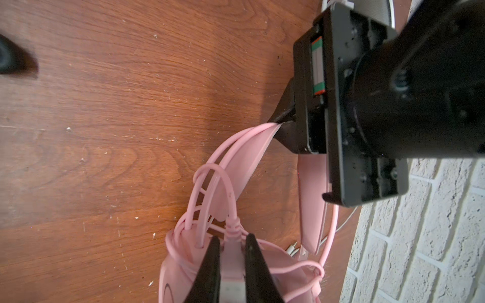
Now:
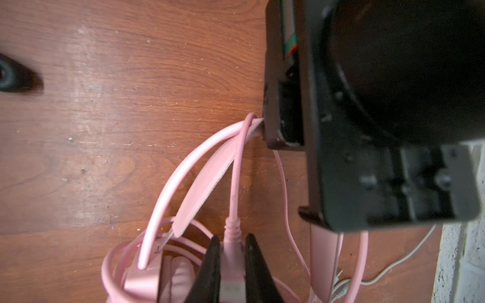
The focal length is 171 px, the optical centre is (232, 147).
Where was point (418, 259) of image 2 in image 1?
[345, 229]
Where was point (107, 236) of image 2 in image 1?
[106, 225]
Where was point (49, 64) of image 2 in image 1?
[45, 45]
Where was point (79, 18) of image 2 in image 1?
[83, 0]
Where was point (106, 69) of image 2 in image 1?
[110, 59]
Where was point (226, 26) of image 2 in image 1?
[228, 32]
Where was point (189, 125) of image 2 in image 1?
[189, 121]
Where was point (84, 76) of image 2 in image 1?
[86, 63]
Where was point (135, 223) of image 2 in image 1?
[134, 212]
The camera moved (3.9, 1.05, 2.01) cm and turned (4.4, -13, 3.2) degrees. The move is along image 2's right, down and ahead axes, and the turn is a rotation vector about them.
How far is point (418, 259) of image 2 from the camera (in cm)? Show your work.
Same point in image 1: (345, 229)
Lens distortion: small, but non-square pixels can throw off triangulation
Depth by eye ≈ 33.2 cm
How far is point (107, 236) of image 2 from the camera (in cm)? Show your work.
Same point in image 1: (106, 225)
Lens distortion: small, but non-square pixels can throw off triangulation
Depth by eye ≈ 15.8 cm
